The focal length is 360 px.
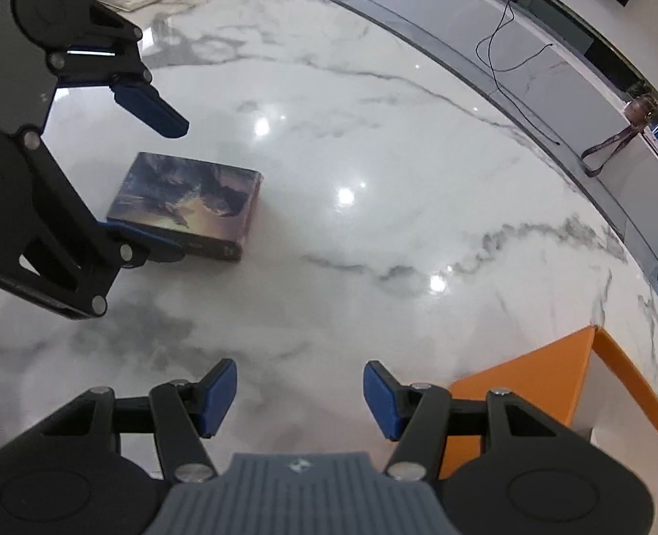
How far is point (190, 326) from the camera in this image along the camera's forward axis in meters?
0.192

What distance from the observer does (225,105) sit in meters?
0.277

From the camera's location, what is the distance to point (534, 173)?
347 millimetres

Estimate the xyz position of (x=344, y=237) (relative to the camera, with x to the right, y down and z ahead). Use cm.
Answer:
(1.1, -2.0, 24.3)

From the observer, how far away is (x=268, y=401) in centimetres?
18.4

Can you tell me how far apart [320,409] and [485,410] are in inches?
4.77

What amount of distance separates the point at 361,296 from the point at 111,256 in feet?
0.488

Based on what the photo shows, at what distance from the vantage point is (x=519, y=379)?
143 millimetres

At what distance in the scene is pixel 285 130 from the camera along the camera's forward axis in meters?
0.277

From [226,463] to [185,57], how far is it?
35.5 centimetres

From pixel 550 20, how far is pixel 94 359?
1881 millimetres

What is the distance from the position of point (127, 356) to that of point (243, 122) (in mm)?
198

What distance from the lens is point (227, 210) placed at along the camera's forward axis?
20.3cm

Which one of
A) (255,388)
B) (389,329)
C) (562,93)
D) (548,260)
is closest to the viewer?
(255,388)

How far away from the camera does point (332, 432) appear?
7.28 inches

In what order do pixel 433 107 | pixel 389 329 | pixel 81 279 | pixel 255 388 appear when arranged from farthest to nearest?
pixel 433 107
pixel 389 329
pixel 255 388
pixel 81 279

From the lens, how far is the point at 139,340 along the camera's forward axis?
0.180 meters

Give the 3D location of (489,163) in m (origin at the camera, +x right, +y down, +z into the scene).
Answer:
(0.161, -0.103, 0.328)

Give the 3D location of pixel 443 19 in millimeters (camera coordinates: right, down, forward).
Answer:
(515, -1067, 1250)

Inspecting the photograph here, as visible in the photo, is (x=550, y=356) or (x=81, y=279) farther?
(x=550, y=356)

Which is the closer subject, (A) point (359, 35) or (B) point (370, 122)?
(B) point (370, 122)

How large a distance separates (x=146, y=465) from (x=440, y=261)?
0.750 feet

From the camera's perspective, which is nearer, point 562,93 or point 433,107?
point 433,107
